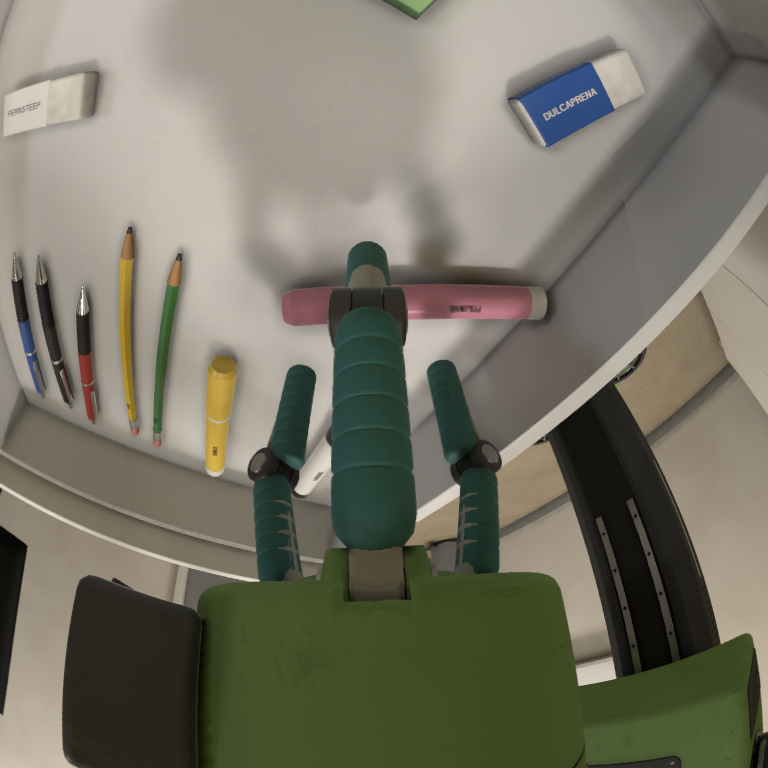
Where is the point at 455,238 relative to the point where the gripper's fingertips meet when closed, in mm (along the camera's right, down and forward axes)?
(37, -52, 3)

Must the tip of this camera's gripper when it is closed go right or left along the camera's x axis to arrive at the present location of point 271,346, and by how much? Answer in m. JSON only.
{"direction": "left", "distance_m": 0.055}

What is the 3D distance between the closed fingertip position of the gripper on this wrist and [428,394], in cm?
8.2

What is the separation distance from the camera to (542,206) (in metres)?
0.122

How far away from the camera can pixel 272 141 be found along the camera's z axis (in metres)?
0.100

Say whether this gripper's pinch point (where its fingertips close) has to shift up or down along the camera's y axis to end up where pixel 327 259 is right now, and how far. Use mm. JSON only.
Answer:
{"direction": "up", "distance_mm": 43}

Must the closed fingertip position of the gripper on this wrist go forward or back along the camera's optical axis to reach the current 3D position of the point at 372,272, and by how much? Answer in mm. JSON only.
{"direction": "back", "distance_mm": 47}

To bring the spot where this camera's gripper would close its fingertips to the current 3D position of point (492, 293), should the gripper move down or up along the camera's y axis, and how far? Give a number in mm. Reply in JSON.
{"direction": "up", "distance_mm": 29}

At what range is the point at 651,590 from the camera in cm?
28.1

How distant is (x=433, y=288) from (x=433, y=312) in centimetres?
1.1

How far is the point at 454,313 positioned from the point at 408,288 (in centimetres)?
2.3

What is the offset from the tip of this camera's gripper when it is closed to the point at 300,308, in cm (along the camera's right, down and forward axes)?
(-3.0, -2.1, 0.6)

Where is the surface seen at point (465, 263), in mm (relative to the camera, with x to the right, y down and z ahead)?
(37, -55, 144)

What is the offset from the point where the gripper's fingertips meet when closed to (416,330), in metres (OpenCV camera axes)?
(0.022, -0.016, 0.038)

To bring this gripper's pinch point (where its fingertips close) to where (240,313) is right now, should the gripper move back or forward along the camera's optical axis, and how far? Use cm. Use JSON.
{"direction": "forward", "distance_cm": 2.3}

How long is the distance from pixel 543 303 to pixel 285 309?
0.118 metres

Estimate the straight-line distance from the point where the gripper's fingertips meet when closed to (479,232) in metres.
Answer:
0.072

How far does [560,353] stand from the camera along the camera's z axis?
136 millimetres

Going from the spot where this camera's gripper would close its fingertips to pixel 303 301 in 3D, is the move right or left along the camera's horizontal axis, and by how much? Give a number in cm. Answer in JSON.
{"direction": "left", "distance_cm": 2.9}

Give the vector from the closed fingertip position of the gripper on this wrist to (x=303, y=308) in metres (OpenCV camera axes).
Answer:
(-0.029, -0.021, 0.006)
